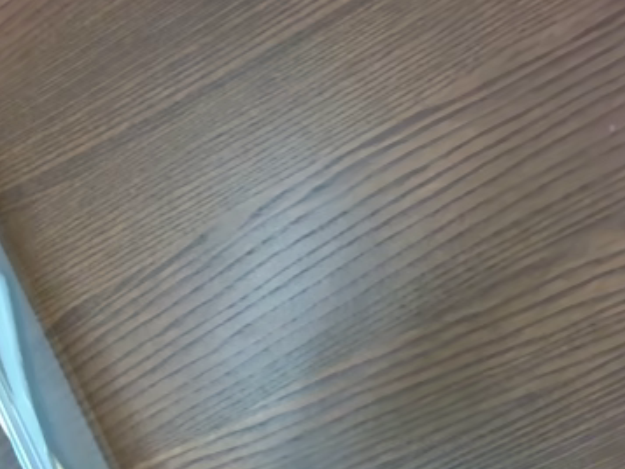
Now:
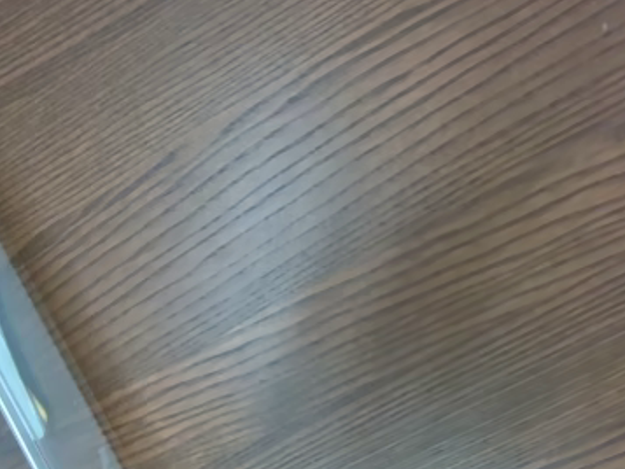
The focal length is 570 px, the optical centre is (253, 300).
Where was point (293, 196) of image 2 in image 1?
[317, 278]
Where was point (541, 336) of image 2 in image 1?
[561, 419]
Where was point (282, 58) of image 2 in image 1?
[308, 150]
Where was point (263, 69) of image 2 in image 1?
[290, 159]
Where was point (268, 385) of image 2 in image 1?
[290, 461]
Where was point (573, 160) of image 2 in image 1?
[586, 249]
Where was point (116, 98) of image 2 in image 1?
[151, 184]
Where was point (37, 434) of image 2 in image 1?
out of view
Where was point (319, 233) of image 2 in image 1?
[342, 314]
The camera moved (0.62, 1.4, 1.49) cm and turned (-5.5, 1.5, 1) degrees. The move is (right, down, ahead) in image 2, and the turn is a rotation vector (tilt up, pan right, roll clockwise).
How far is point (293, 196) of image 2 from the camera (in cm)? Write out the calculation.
Same point in image 1: (317, 278)
Lens distortion: small
Without the rotation = (317, 278) rotated by (5.5, -1.5, -1) degrees = (302, 222)
Disparity in y = 222 - 196 = 26 px
Pixels from centre = 222 - 300 = -78 px
Depth = (focal length * move down - pixels from centre * move ahead) / disparity = (570 * 1.4 - (-78) * 1.49) / 26 = (798 - (-116.22)) / 26 = 914.22 / 26 = 35.2 cm
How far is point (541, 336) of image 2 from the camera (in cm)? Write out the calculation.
Same point in image 1: (561, 419)
Lens distortion: small
Without the rotation = (561, 419) rotated by (5.5, -1.5, -1) degrees = (539, 357)
Disparity in y = 357 - 336 = 21 px
Pixels from centre = 357 - 300 = 57 px
Depth = (focal length * move down - pixels from centre * move ahead) / disparity = (570 * 1.4 - 57 * 1.49) / 21 = (798 - 84.93) / 21 = 713.07 / 21 = 34.0 cm
